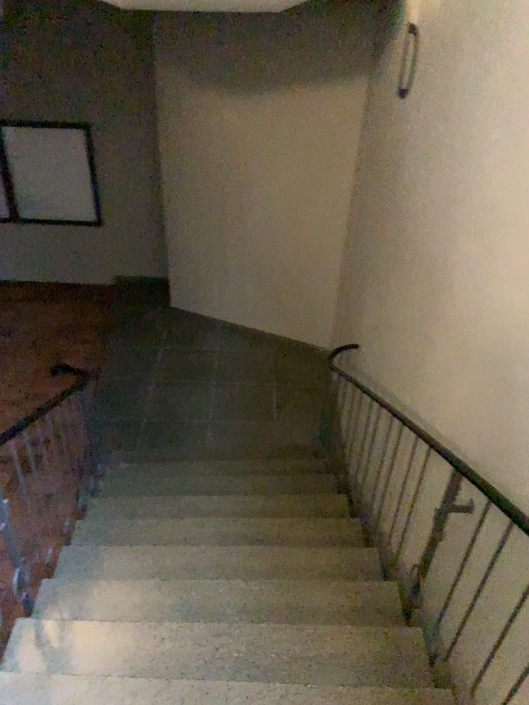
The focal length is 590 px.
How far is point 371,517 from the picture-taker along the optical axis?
138 inches

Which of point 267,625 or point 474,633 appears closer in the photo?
point 474,633

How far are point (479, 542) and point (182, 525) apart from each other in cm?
174

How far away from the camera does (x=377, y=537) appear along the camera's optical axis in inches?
127

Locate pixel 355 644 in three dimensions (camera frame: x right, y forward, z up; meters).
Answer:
(0.36, 2.32, -1.18)

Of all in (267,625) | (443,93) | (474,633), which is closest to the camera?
(474,633)

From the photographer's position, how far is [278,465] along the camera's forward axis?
4484 mm

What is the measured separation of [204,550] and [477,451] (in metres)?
1.51

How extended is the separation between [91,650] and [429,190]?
2443mm

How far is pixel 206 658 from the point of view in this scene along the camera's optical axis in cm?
221

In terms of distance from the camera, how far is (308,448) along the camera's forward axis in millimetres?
4980

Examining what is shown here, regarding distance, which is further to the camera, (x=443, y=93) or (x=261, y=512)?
(x=261, y=512)

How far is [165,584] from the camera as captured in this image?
2.69 meters

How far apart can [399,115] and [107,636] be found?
3.09 m

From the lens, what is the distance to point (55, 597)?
2.52 m

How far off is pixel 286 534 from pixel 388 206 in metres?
2.03

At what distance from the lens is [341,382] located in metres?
4.53

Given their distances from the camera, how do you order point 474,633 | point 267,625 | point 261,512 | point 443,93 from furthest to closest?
point 261,512 > point 443,93 > point 267,625 > point 474,633

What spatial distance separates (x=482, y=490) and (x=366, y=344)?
2.04 metres

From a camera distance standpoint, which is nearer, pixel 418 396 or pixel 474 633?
pixel 474 633

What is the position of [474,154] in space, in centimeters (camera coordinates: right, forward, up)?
(84, 234, 76)

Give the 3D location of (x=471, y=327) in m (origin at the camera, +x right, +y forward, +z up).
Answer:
(0.82, 2.32, 0.07)

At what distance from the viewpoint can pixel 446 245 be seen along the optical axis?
2580 millimetres
